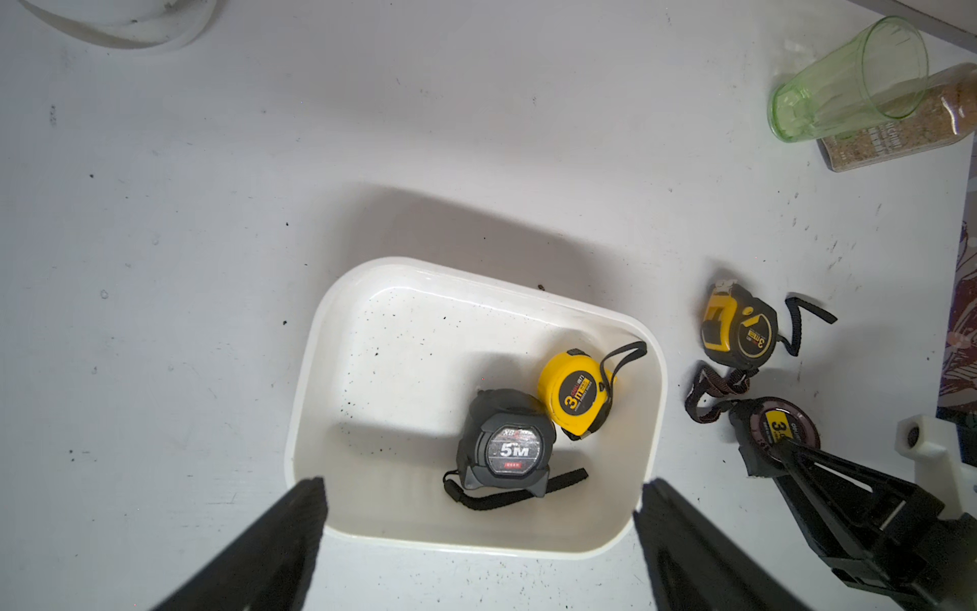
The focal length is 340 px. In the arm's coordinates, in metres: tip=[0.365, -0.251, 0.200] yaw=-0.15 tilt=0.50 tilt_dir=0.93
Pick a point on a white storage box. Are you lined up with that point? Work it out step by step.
White storage box: at (422, 334)
Spot straight below the gripper: (426, 358)
Offset right in the image ≈ -0.003 m
Offset up in the image ≈ 0.018 m
Image right, in the arm's axes = (cos(yaw), sin(yaw)) = (cos(-0.15), sin(-0.15)) = (0.989, -0.149)
Image up, in the arm's axes = (-sin(yaw), cos(yaw)) = (0.149, 0.989)
Move = offset right · image right + offset up · image up = -0.003 · (0.989, -0.149) + 0.018 · (0.149, 0.989) = (0.000, 0.018) m
Goal = tip + move = (0.365, -0.251) + (0.000, 0.018) = (0.365, -0.233) m
Length of the move = √(0.000² + 0.018²) = 0.018 m
Lined up (within 0.02 m)? 0.018 < 0.02, so yes
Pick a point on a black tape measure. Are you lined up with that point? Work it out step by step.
Black tape measure: at (510, 431)
Spot straight below the gripper: (426, 358)
Offset right in the image ≈ 0.056 m
Offset up in the image ≈ -0.044 m
Image right, in the arm's axes = (cos(yaw), sin(yaw)) = (cos(-0.15), sin(-0.15)) = (0.989, -0.149)
Image up, in the arm's axes = (-sin(yaw), cos(yaw)) = (0.149, 0.989)
Move = offset right · image right + offset up · image up = 0.056 · (0.989, -0.149) + (-0.044) · (0.149, 0.989) = (0.049, -0.052) m
Goal = tip + move = (0.365, -0.251) + (0.049, -0.052) = (0.414, -0.303) m
Length of the move = √(0.049² + (-0.052)²) = 0.071 m
Lined up (within 0.02 m)? 0.071 ≥ 0.02, so no
